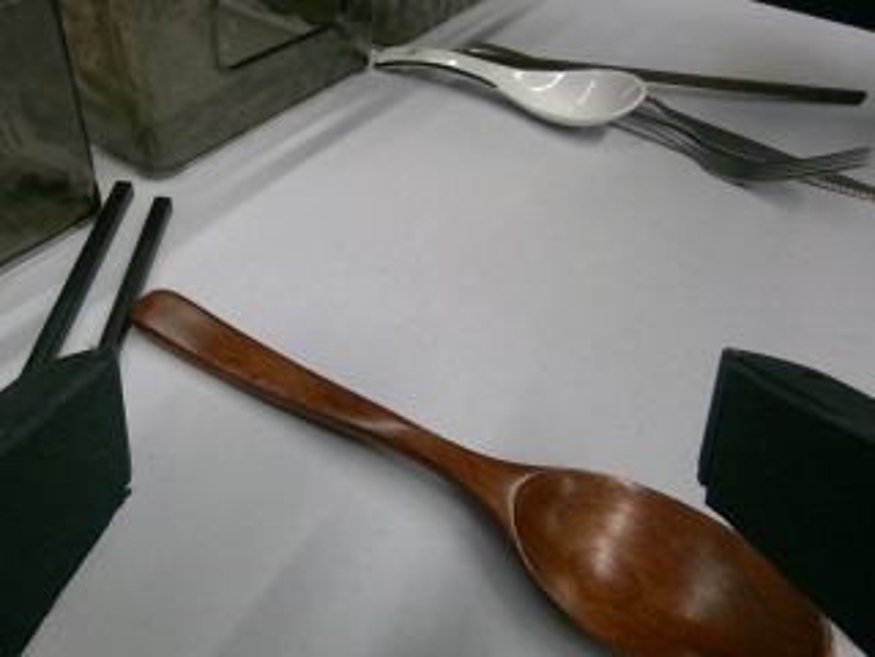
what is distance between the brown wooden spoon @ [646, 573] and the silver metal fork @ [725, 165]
around 220mm

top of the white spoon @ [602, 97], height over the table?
around 21mm

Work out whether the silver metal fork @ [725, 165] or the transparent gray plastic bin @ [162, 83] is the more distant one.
the silver metal fork

